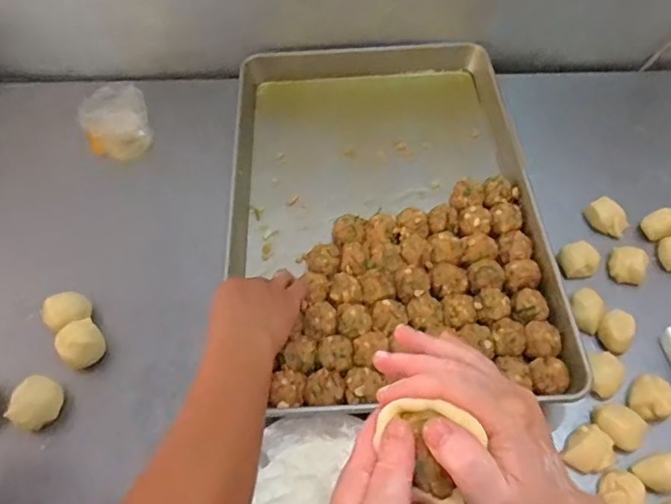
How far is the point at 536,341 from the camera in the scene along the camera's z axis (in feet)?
2.029

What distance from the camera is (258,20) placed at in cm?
101.3

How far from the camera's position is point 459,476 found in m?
0.281

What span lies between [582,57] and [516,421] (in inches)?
37.31

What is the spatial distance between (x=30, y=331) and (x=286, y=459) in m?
0.396

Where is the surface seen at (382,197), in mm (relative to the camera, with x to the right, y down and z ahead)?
(69, -82, 807)

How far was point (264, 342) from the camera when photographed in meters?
0.471

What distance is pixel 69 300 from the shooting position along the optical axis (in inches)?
27.16

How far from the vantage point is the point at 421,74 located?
950mm

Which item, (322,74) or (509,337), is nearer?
(509,337)

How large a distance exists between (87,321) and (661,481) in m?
0.674

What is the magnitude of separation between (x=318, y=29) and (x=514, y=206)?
0.520 meters

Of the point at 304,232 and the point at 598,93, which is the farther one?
the point at 598,93

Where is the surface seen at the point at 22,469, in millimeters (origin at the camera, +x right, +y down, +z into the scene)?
(-359, 249, 624)

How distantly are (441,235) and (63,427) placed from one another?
528 mm

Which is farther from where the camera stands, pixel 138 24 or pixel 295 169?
pixel 138 24

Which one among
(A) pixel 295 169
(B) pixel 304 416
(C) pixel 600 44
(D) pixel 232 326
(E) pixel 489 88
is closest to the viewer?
(D) pixel 232 326

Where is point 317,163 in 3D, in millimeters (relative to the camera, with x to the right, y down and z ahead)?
(-27, -137, 843)

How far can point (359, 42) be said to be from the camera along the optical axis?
1005 millimetres

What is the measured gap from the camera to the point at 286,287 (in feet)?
1.959

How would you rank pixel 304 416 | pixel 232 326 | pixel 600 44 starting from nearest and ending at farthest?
pixel 232 326
pixel 304 416
pixel 600 44

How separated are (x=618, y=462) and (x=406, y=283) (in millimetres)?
305

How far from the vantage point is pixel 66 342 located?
0.647 metres
